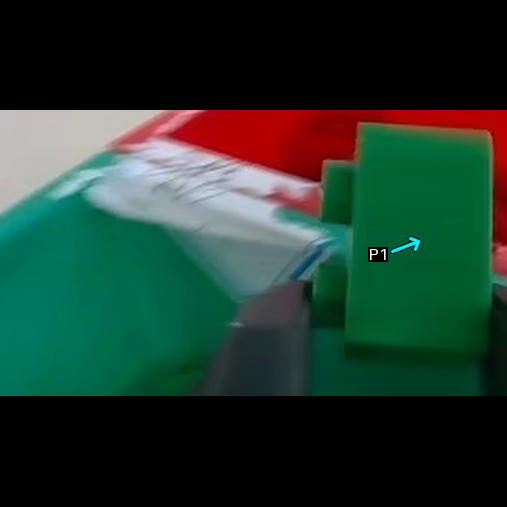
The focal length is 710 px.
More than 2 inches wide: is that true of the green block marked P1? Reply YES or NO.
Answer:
NO
